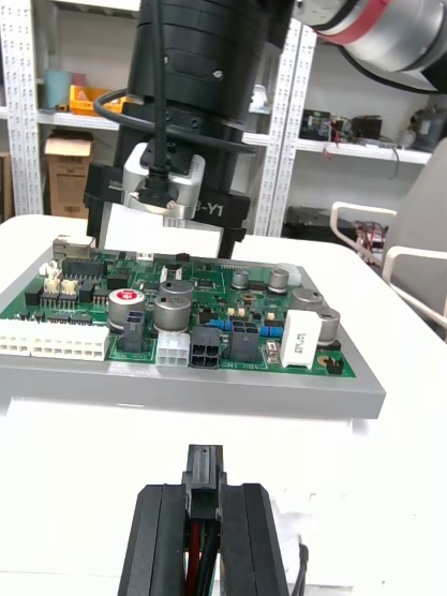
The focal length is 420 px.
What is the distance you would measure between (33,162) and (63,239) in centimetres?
220.0

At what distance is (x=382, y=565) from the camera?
267 millimetres

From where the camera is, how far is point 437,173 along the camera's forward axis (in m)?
1.328

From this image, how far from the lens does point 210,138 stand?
0.886 ft

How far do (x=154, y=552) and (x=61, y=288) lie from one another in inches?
7.37

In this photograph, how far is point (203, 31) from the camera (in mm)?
267

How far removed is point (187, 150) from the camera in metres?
0.248

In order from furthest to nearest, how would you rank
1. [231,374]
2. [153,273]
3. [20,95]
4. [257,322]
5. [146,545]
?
[20,95] → [153,273] → [257,322] → [231,374] → [146,545]

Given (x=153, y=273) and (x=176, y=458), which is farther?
(x=153, y=273)

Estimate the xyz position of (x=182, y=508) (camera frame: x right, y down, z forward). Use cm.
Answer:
(-0.9, 4.9, 9.6)

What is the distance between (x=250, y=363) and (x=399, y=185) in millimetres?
2951

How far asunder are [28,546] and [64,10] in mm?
2678

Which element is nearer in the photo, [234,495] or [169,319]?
[234,495]

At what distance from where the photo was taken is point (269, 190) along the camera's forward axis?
7.560 ft

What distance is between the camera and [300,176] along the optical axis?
2740mm

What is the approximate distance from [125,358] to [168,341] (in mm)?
21

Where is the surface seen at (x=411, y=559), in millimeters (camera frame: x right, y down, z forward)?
(124, 173, 274)

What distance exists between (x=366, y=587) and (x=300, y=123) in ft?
7.813

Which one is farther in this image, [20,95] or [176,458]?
[20,95]

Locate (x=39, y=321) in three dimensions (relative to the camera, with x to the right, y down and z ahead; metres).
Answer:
(-0.094, 0.012, 0.211)

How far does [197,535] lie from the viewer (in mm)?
101

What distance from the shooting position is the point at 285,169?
2.270 m

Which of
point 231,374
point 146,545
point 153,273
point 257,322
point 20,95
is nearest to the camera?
point 146,545
